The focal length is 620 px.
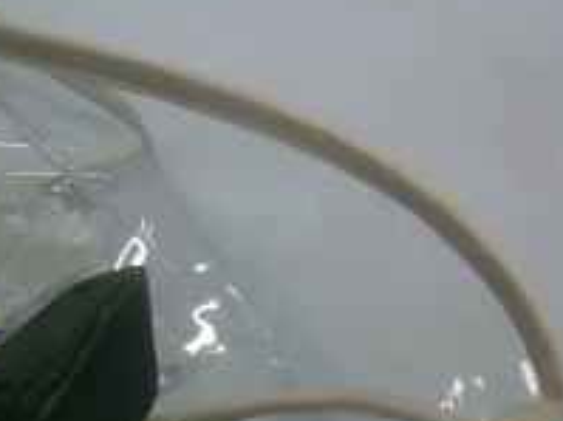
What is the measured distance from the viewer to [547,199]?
433 mm

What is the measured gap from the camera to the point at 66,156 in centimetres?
33.9

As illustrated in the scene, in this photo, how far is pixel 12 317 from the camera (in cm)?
29.5

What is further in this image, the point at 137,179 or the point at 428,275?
the point at 428,275

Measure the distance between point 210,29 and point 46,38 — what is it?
0.268m

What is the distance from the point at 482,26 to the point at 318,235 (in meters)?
0.254

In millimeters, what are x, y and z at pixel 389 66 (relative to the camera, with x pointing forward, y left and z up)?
(445, -78, 103)

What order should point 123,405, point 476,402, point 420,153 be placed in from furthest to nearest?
1. point 420,153
2. point 476,402
3. point 123,405

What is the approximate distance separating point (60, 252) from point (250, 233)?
100mm

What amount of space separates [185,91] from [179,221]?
0.640 ft

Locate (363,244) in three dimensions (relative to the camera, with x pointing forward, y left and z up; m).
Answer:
(0.371, -0.050, -0.021)

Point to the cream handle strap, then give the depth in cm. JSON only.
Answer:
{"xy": [414, 204], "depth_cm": 14.2}

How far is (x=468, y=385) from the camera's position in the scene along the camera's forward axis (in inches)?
13.65

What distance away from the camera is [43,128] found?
13.54 inches

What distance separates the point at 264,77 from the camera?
40.7 centimetres

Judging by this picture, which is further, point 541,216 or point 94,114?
point 541,216

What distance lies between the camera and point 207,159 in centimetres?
36.7

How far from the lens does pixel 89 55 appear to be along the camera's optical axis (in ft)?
0.504
